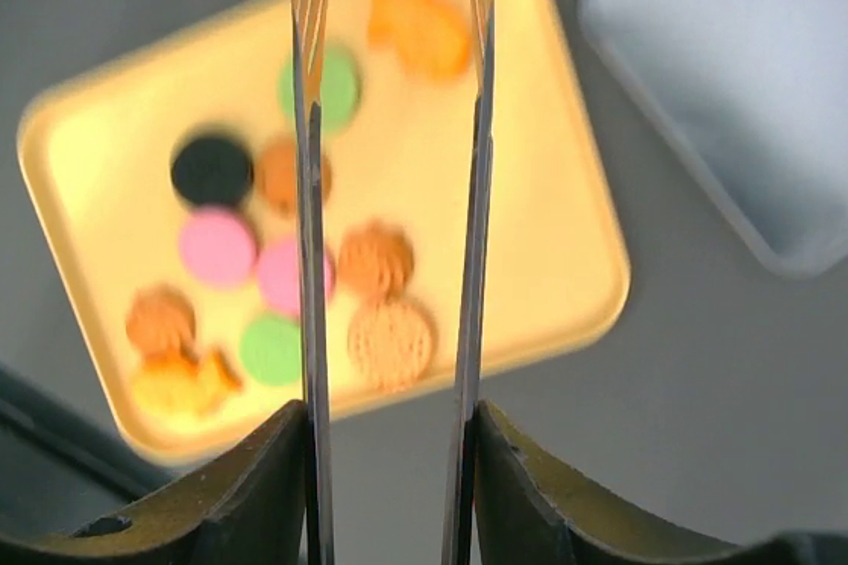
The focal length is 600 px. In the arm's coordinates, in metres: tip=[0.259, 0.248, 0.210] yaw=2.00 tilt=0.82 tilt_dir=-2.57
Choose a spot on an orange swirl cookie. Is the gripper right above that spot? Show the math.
Orange swirl cookie: pixel (390, 333)
Where the gripper would land: (442, 345)
Offset right in the picture ≈ -0.028 m
Offset up in the picture ≈ 0.007 m
Picture right, in the arm's axes = (cos(yaw), sin(yaw)) = (cos(2.00), sin(2.00)) = (-0.416, 0.909)
Picture up, in the arm's axes = (-sin(yaw), cos(yaw)) = (-0.909, -0.416)
Move = offset right × picture right + offset up × picture up = -0.028 × (-0.416, 0.909) + 0.007 × (-0.909, -0.416) = (0.005, -0.028) m
Target = tip + move = (0.259, 0.248) + (0.005, -0.028) = (0.264, 0.220) m
Length of the move = √(0.005² + (-0.028)²) = 0.028 m
Lined up (within 0.02 m)? 0.028 ≥ 0.02, so no
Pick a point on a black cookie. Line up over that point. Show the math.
Black cookie: pixel (211, 172)
Where the gripper would land: (442, 345)
Offset right in the picture ≈ -0.126 m
Offset up in the picture ≈ 0.094 m
Picture right, in the arm's axes = (cos(yaw), sin(yaw)) = (cos(2.00), sin(2.00)) = (-0.416, 0.909)
Picture up, in the arm's axes = (-sin(yaw), cos(yaw)) = (-0.909, -0.416)
Move = offset right × picture right + offset up × picture up = -0.126 × (-0.416, 0.909) + 0.094 × (-0.909, -0.416) = (-0.033, -0.154) m
Target = tip + move = (0.259, 0.248) + (-0.033, -0.154) = (0.226, 0.094) m
Length of the move = √((-0.033)² + (-0.154)²) = 0.157 m
Lined up to begin with (within 0.02 m)? 0.157 ≥ 0.02, so no
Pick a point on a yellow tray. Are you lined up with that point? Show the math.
Yellow tray: pixel (96, 138)
Where the gripper would land: (442, 345)
Offset right in the picture ≈ -0.202 m
Offset up in the picture ≈ 0.118 m
Picture right, in the arm's axes = (cos(yaw), sin(yaw)) = (cos(2.00), sin(2.00)) = (-0.416, 0.909)
Picture up, in the arm's axes = (-sin(yaw), cos(yaw)) = (-0.909, -0.416)
Move = offset right × picture right + offset up × picture up = -0.202 × (-0.416, 0.909) + 0.118 × (-0.909, -0.416) = (-0.023, -0.233) m
Target = tip + move = (0.259, 0.248) + (-0.023, -0.233) = (0.236, 0.015) m
Length of the move = √((-0.023)² + (-0.233)²) = 0.234 m
Lined up (within 0.02 m)? 0.234 ≥ 0.02, so no
